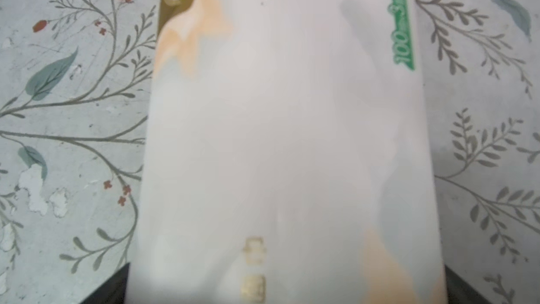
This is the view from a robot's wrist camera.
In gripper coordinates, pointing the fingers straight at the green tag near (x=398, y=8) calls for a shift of 0.04 m to the right and 0.08 m up.
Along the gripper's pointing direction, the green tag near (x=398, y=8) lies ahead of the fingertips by 0.03 m.
